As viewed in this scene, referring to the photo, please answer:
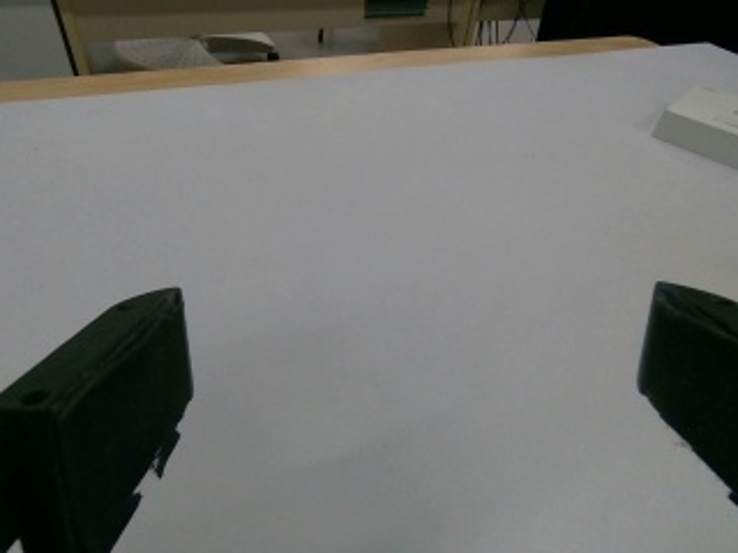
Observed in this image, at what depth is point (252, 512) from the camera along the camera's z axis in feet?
0.531

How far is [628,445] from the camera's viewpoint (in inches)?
7.59

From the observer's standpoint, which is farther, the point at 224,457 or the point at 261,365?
the point at 261,365

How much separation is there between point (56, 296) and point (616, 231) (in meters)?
0.303

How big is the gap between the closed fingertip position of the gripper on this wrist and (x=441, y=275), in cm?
14.6

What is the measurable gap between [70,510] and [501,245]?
25.2cm

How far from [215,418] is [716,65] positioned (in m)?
0.656

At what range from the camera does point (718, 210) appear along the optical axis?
13.03 inches

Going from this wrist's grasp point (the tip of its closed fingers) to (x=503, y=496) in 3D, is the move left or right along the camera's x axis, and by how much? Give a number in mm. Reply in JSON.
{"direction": "right", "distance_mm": 39}

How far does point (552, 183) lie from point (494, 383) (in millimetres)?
181

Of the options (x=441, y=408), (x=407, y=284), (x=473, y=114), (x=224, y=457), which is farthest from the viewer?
(x=473, y=114)

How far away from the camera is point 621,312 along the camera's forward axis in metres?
0.249

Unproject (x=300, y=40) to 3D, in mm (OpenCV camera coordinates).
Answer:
(-304, -1054, 2221)

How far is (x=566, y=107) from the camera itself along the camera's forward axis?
438 mm

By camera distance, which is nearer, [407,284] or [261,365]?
[261,365]

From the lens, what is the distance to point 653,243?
0.296 meters

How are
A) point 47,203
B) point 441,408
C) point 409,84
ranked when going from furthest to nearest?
1. point 409,84
2. point 47,203
3. point 441,408

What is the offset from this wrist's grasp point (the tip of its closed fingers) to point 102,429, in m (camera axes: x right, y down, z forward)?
(-0.043, 0.013, -0.049)

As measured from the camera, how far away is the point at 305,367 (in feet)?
0.680

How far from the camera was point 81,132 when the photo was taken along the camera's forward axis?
1.093 feet

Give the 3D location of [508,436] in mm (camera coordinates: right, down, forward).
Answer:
(53, 61, 191)

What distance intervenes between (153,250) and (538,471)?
8.01 inches

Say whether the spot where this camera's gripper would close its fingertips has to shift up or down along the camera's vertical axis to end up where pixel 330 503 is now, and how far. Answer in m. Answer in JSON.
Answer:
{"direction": "down", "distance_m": 0.068}

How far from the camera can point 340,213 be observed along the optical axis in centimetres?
29.0

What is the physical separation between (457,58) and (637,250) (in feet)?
1.131

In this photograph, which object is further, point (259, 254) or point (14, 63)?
point (14, 63)

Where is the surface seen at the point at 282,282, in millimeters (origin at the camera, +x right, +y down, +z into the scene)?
(-42, 3, 244)
